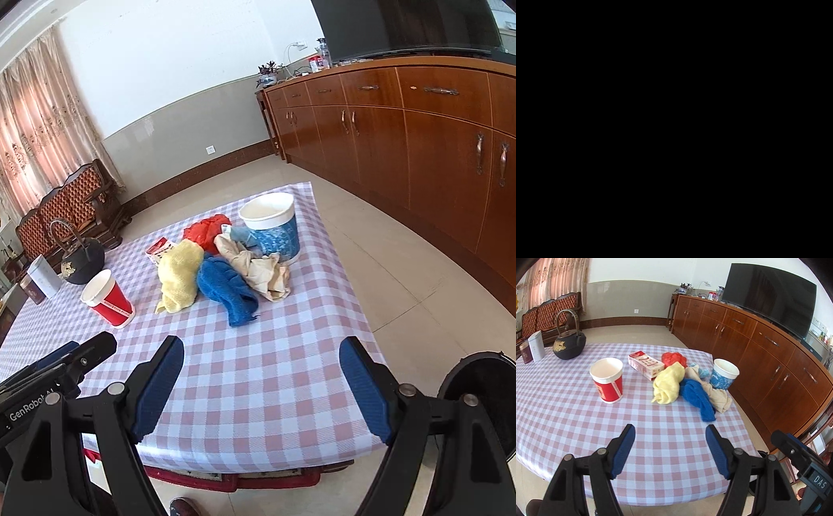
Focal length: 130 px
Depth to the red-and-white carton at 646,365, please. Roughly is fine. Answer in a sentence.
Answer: The depth is 0.32 m.
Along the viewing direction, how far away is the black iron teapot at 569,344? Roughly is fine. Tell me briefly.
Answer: Maybe 0.30 m.
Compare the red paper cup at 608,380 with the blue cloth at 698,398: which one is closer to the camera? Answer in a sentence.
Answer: The red paper cup is closer.
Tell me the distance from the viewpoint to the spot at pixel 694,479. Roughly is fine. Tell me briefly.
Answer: Looks like 0.16 m.
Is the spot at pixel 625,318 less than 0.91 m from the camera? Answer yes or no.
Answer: no
